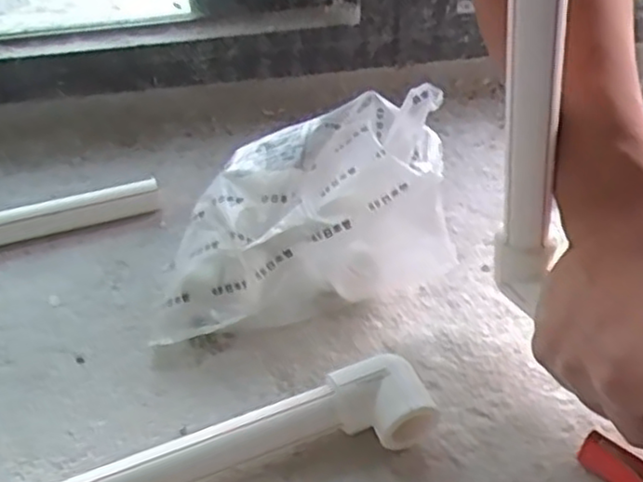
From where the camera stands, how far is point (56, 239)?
54.7 cm

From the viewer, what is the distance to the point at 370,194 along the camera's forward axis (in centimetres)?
42.5

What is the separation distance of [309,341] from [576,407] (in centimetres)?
16.5

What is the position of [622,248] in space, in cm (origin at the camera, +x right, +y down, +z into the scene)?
(14.6, 0.4, 34.8)

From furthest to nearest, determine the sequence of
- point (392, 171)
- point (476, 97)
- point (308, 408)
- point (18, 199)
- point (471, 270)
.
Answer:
point (476, 97), point (18, 199), point (471, 270), point (392, 171), point (308, 408)

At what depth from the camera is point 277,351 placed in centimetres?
45.7

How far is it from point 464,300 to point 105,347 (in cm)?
24.2

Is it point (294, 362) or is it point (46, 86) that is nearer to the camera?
point (294, 362)

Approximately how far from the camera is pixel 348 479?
38.5cm

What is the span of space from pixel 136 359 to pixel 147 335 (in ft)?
0.06

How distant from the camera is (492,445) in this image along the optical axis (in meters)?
0.40

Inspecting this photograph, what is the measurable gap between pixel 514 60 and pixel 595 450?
0.20m

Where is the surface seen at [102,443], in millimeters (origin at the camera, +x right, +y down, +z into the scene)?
(-128, 118, 409)

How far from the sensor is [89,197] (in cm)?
54.4

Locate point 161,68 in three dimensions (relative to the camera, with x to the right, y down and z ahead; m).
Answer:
(-0.145, -0.156, 0.635)

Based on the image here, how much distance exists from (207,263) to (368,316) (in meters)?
0.11

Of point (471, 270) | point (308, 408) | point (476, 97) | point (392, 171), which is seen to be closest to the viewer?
point (308, 408)

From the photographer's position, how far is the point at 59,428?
16.60 inches

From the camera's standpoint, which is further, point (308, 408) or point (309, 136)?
point (309, 136)

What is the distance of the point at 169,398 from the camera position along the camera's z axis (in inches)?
16.94

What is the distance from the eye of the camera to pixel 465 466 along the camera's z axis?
389 millimetres

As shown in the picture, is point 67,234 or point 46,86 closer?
point 67,234

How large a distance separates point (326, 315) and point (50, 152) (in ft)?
1.10
